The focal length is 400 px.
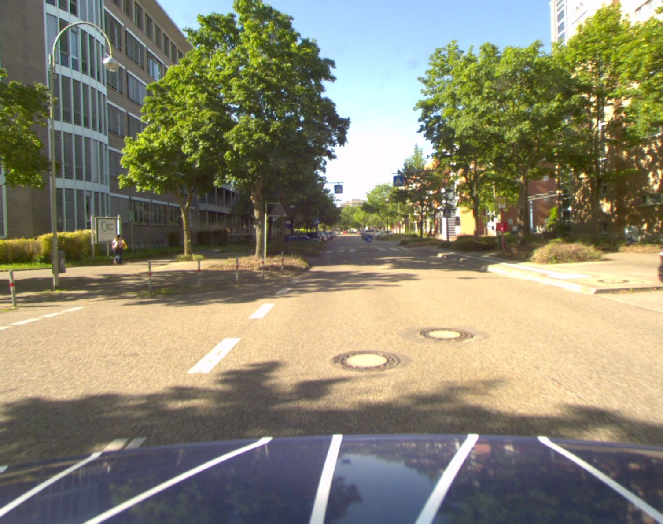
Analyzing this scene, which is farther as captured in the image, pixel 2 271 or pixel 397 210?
pixel 397 210

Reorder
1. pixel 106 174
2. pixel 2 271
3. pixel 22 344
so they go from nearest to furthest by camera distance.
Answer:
pixel 22 344 < pixel 2 271 < pixel 106 174

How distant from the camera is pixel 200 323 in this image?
26.0 ft

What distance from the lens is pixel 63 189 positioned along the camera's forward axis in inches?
982

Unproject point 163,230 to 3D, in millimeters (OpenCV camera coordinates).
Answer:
(-16424, -3132, 39432)

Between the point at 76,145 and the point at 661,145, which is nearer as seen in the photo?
the point at 661,145

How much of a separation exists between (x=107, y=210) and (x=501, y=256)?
2608 cm

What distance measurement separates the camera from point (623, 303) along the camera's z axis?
8.84 metres

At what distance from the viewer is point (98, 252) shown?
73.9 ft

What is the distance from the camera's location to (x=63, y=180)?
81.6ft

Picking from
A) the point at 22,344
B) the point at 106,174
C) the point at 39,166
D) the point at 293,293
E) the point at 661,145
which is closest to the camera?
the point at 22,344

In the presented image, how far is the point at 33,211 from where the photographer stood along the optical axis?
75.5ft

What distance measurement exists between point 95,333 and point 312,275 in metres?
9.90

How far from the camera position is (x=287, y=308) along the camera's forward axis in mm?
9158

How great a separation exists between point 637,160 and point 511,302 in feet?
72.8

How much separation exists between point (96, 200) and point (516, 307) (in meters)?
27.8

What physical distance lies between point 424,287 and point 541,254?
7122 mm

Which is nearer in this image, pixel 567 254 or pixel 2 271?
pixel 567 254

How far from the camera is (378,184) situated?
7305 cm

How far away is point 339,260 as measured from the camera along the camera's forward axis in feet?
79.6

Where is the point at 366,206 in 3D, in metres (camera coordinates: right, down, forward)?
(6.82, -10.64, 75.78)

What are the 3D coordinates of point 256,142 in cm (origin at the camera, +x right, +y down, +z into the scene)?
(-280, -452, 1484)

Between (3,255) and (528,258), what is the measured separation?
24.1 m
